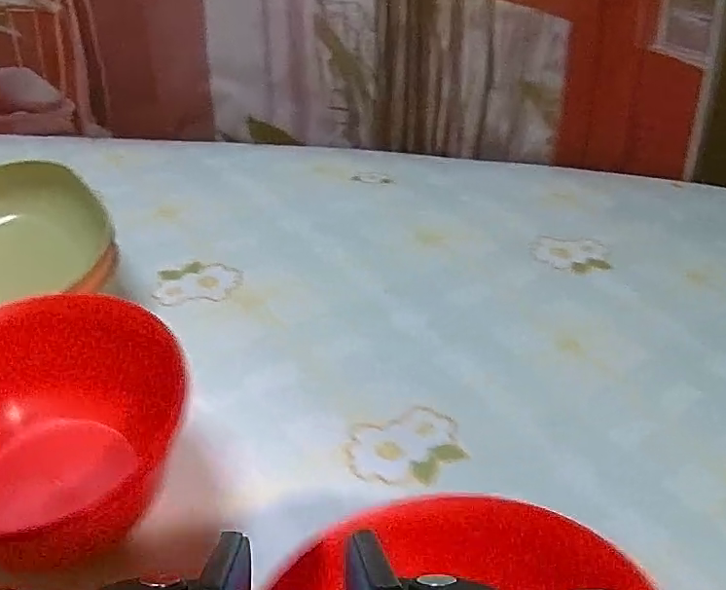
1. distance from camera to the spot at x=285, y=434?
Close to 29.0 cm.
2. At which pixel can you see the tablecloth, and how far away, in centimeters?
x=621, y=330, 34.5 cm
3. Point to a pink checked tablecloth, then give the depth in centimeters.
I don't see any pink checked tablecloth in this image.
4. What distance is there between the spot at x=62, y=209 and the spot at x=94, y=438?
Looks like 15.7 cm.
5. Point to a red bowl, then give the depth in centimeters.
x=47, y=418, 27.8 cm
